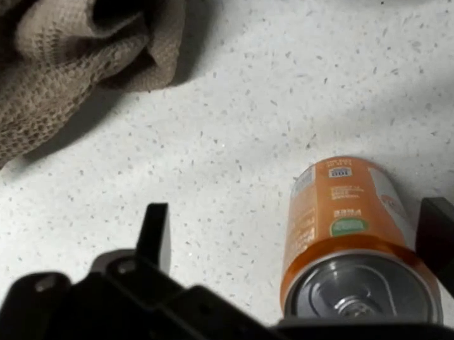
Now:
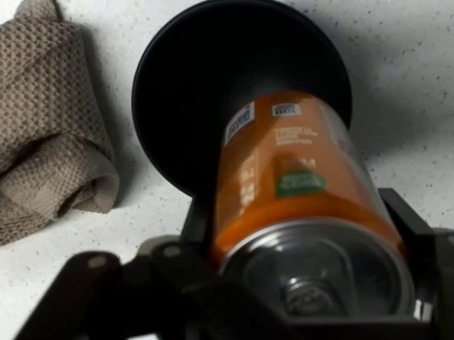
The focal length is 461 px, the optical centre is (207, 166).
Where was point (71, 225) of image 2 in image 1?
[122, 121]
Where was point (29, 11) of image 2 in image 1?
out of view
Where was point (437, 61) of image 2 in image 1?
out of view
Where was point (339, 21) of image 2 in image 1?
out of view
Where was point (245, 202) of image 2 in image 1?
moved
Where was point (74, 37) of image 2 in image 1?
out of view
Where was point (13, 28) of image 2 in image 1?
out of view
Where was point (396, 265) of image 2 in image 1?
moved
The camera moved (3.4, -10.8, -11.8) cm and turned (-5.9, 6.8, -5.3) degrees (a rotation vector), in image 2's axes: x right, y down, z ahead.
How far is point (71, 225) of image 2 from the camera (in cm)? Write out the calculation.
Match in image 1: (122, 121)
Lens distortion: small
Corrected for the turn = (122, 121) rotated by (5.9, -6.8, 5.3) degrees = (69, 60)
Parallax in y = 60 − 225 = -165 px
Pixels from centre = 60 − 166 = -106 px
Depth = (focal length × move down − pixels from centre × move ahead) / parallax = (461 × (-10.8) − (-106) × (-11.8)) / (-165) = (-4978.8 − 1250.8) / (-165) = -6229.6 / (-165) = 37.8 cm
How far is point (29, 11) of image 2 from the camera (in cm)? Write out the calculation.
Match in image 1: out of view, so can't triangulate
Estimated depth ≈ 30.1 cm
